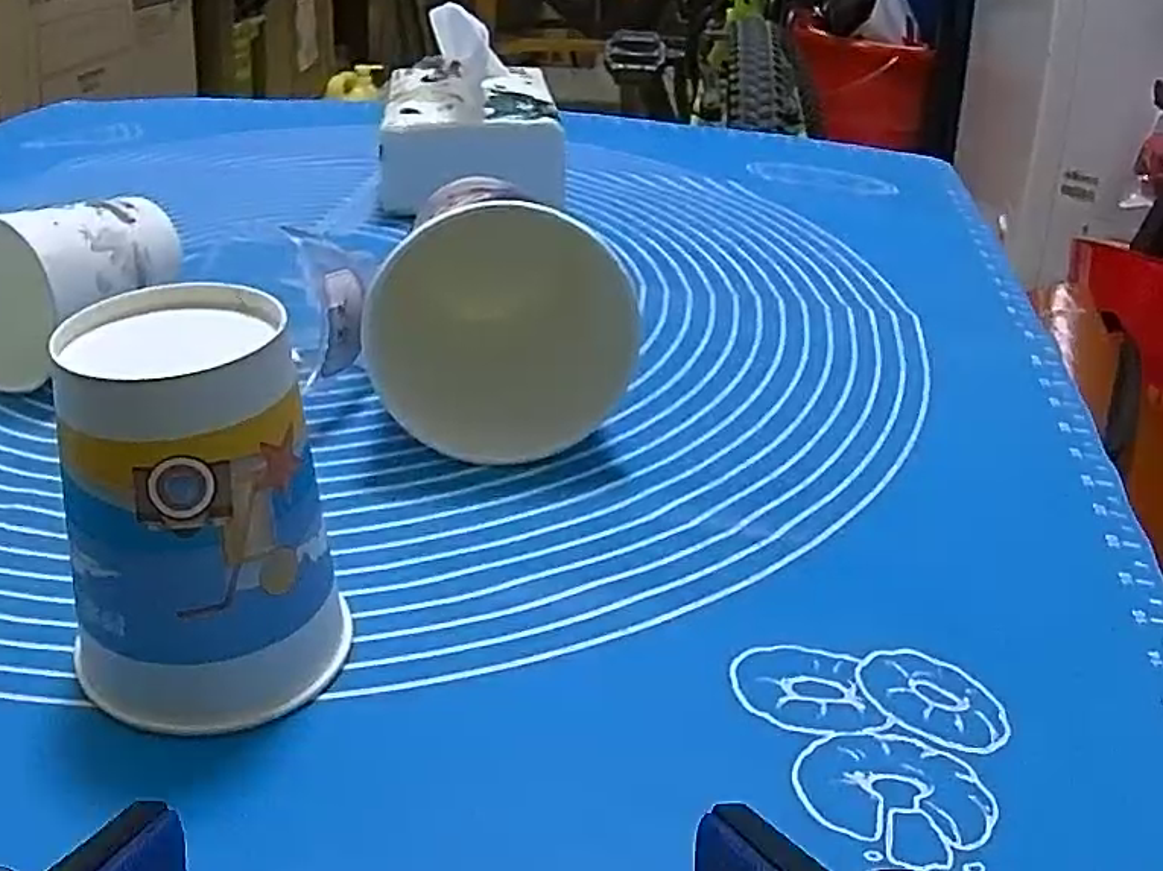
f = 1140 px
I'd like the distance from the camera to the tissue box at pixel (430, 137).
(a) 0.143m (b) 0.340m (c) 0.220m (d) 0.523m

(d)

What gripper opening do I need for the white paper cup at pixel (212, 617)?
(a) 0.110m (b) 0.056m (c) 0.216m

(b)

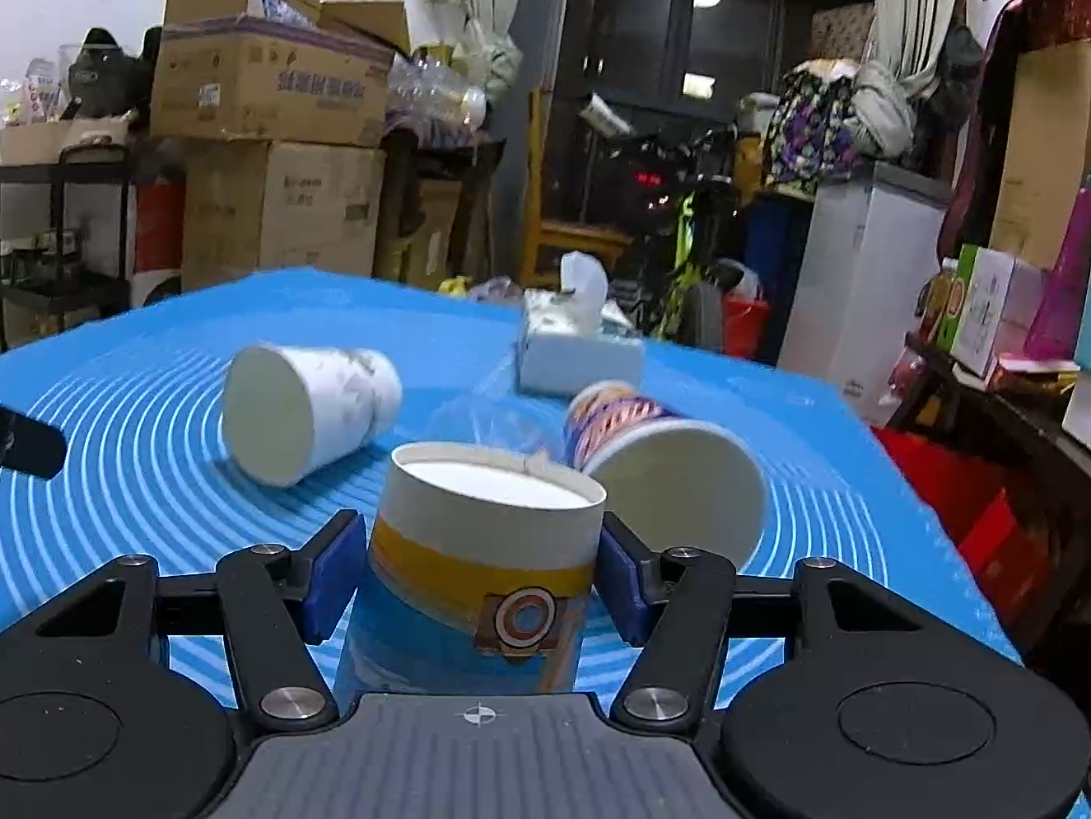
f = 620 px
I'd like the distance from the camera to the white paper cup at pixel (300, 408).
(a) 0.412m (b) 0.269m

(b)

